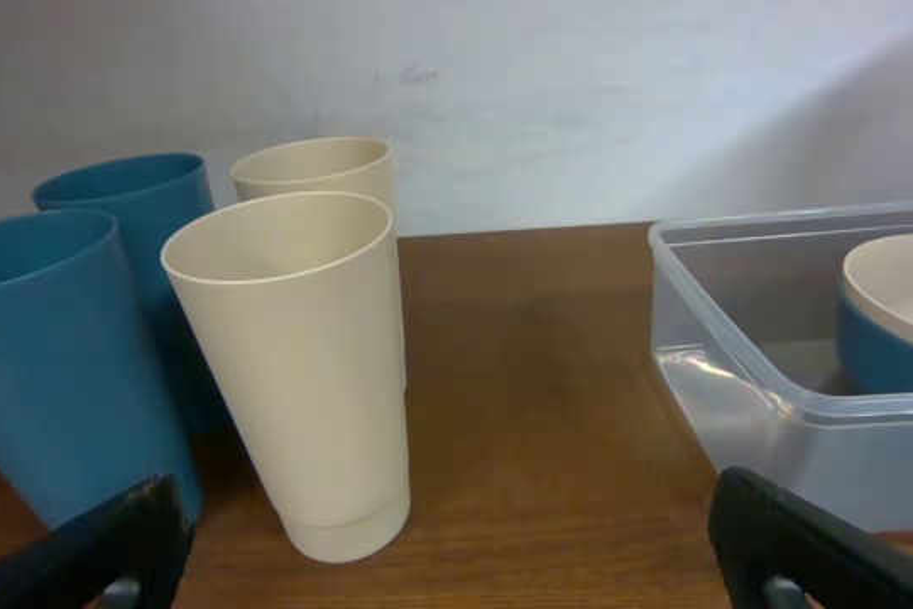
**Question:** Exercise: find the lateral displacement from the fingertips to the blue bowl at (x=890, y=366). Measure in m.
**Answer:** From here, 0.232 meters to the right.

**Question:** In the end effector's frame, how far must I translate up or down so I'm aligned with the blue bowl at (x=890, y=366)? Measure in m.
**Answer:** Shift 0.083 meters down.

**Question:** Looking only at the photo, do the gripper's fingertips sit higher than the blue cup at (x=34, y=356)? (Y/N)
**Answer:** N.

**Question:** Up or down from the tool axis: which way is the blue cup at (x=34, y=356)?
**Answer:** It's down.

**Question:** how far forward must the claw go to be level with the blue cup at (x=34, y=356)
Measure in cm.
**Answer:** That'd be 10.9 centimeters.

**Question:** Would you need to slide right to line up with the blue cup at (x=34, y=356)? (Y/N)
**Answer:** N

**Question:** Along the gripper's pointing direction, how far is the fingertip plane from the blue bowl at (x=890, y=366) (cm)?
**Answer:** 17.5 centimeters in the pointing direction.

